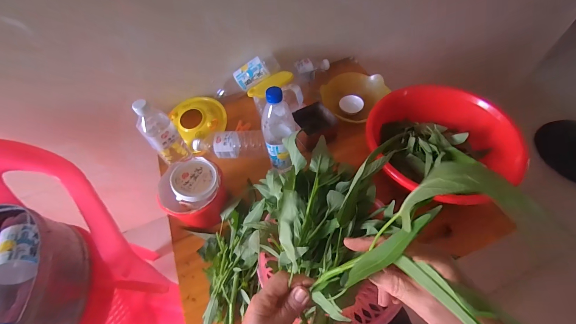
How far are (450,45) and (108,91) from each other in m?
1.47

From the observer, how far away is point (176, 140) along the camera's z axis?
59.0 cm

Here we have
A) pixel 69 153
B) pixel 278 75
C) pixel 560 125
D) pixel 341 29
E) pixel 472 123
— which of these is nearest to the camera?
pixel 472 123

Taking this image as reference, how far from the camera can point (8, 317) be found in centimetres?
42.2

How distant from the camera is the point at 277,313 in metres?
0.30

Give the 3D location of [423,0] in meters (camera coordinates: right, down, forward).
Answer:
(0.546, -0.651, 1.064)

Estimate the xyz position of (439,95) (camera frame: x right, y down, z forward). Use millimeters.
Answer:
(333, -146, 581)

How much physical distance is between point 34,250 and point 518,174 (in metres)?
0.94

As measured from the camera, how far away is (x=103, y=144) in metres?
1.12

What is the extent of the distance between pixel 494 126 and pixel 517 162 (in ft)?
0.29

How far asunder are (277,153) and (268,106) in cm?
11.7

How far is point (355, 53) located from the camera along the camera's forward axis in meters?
0.87

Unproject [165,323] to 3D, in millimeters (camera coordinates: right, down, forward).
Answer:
(-289, 379, 620)

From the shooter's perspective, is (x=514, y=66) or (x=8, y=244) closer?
(x=8, y=244)

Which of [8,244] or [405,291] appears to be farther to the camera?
[8,244]

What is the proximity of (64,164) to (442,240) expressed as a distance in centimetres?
85.8

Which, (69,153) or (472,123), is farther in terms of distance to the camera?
(69,153)

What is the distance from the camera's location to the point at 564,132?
1.28 metres

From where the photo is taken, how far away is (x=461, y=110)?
59.9 cm

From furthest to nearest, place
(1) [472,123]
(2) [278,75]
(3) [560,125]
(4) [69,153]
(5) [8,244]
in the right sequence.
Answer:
1. (3) [560,125]
2. (4) [69,153]
3. (2) [278,75]
4. (1) [472,123]
5. (5) [8,244]

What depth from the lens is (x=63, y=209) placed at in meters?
0.89

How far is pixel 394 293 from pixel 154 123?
0.57 m

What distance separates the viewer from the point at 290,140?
490 mm
